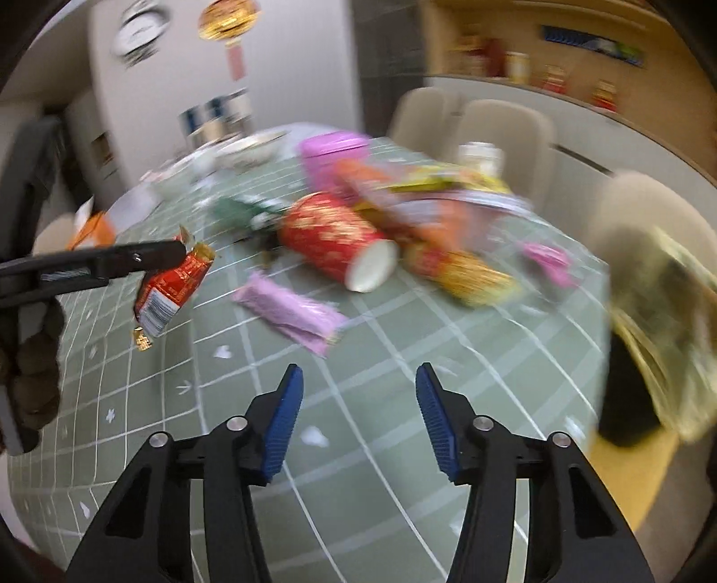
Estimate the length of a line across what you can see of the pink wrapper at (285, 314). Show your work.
Actual size ≈ 3.5 cm
Edge pixels: (276, 329), (299, 294)
Apparent size = sqrt((299 - 276)^2 + (329 - 294)^2) = 42 px
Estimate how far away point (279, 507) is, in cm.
12.6
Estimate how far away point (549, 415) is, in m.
0.145
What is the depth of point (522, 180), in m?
0.699
